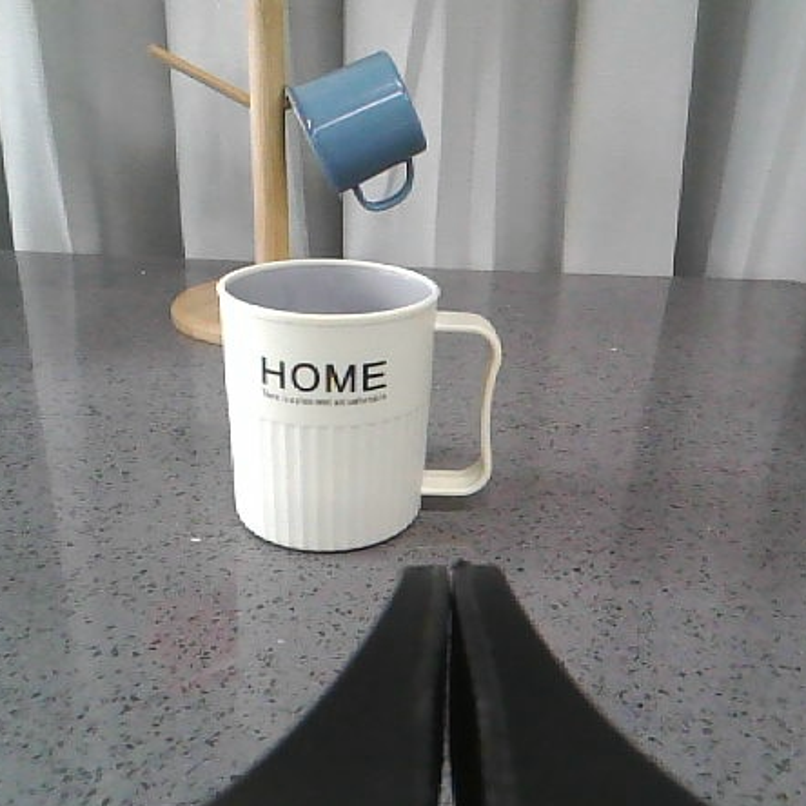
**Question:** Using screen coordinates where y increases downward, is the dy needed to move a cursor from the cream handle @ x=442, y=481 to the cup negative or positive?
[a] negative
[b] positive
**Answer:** [a]

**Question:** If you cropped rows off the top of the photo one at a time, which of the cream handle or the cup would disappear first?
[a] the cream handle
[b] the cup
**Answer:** [b]

